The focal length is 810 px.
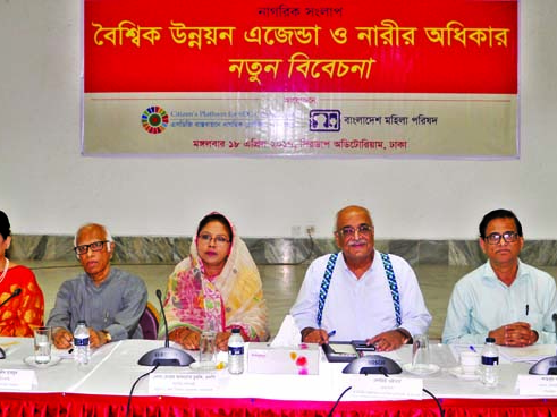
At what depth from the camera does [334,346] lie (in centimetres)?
284

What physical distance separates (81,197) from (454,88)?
4.26m

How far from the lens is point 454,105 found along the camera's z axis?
8682mm

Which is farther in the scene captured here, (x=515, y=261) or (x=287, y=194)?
(x=287, y=194)

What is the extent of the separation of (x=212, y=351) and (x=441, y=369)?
0.72 metres

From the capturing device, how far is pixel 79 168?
8.99 metres

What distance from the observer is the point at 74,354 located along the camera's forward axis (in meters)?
2.61

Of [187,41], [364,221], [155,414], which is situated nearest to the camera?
[155,414]

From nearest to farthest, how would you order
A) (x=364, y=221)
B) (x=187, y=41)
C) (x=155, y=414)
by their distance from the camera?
1. (x=155, y=414)
2. (x=364, y=221)
3. (x=187, y=41)

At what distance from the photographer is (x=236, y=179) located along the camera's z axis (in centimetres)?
895

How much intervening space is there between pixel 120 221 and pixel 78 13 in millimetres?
2337

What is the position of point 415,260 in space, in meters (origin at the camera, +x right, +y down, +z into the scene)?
(1.50, 0.57, 8.95)

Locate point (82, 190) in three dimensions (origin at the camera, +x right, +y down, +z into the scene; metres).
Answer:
(-2.19, -0.20, 9.02)

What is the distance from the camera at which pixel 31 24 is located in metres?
8.87

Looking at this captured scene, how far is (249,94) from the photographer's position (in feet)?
28.8

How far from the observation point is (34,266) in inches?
337

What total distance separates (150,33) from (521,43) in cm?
398

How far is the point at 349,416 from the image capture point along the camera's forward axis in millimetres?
2243

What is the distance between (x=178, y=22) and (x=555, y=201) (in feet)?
14.9

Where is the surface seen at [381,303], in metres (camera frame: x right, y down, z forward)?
(0.43, 0.40, 3.40)

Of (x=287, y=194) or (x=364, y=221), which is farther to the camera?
(x=287, y=194)

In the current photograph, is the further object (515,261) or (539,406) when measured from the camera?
(515,261)

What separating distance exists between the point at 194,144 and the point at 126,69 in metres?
1.09
